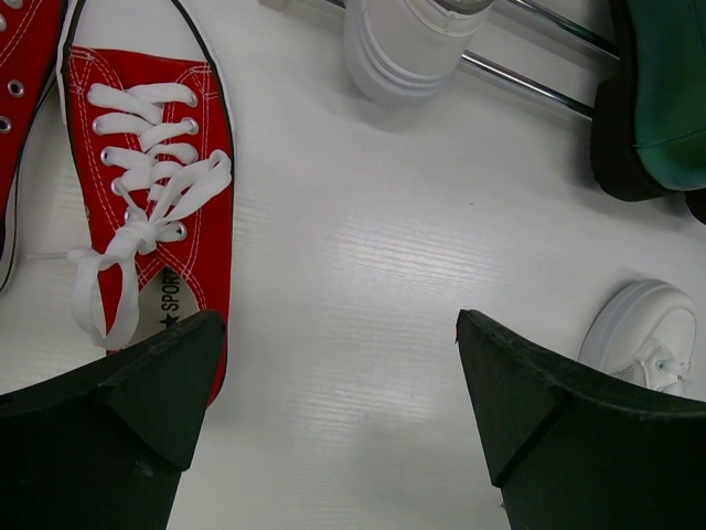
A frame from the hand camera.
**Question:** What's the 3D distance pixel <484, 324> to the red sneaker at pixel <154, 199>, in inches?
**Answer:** 6.4 in

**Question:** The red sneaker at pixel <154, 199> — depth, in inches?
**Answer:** Looks like 8.0 in.

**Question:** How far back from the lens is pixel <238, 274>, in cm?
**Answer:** I'd estimate 28.3 cm.

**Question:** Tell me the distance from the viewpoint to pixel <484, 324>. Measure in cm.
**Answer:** It's 12.6 cm away.

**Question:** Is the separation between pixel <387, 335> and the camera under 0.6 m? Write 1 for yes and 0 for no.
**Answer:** 1

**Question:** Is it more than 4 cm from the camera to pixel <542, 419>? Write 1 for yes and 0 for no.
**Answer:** 1

